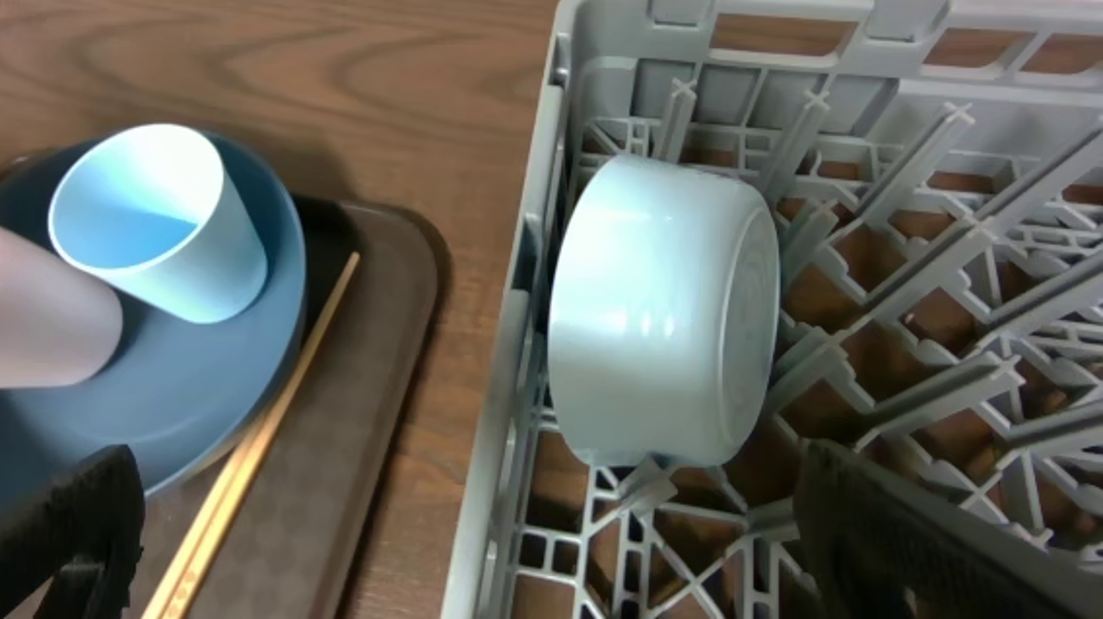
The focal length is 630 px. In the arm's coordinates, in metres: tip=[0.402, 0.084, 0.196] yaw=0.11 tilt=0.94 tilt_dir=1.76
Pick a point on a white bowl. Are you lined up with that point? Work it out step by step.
White bowl: pixel (665, 292)
Spot straight below the gripper: (525, 572)
Gap right in the image ≈ 0.047 m
Gap up in the image ≈ 0.067 m
Image right, in the arm's axes = (cos(yaw), sin(yaw)) = (cos(0.11), sin(0.11)) = (0.994, 0.110)
Image up, in the arm's axes = (-sin(yaw), cos(yaw)) = (-0.110, 0.994)
Move = gap right × image right + gap up × image up = 0.047 × (0.994, 0.110) + 0.067 × (-0.110, 0.994) = (0.039, 0.072) m
New position = tip + move = (0.402, 0.084) + (0.039, 0.072) = (0.441, 0.156) m
Length of the move = √(0.039² + 0.072²) = 0.082 m
Lined up (within 0.02 m)? 0.082 ≥ 0.02, so no
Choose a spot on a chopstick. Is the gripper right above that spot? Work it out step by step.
Chopstick: pixel (202, 540)
Spot straight below the gripper: (525, 572)
Gap right in the image ≈ -0.145 m
Gap up in the image ≈ 0.012 m
Image right, in the arm's axes = (cos(yaw), sin(yaw)) = (cos(0.11), sin(0.11)) = (0.994, 0.110)
Image up, in the arm's axes = (-sin(yaw), cos(yaw)) = (-0.110, 0.994)
Move = gap right × image right + gap up × image up = -0.145 × (0.994, 0.110) + 0.012 × (-0.110, 0.994) = (-0.145, -0.004) m
New position = tip + move = (0.402, 0.084) + (-0.145, -0.004) = (0.257, 0.080) m
Length of the move = √((-0.145)² + (-0.004)²) = 0.145 m
Lined up (within 0.02 m)? 0.145 ≥ 0.02, so no
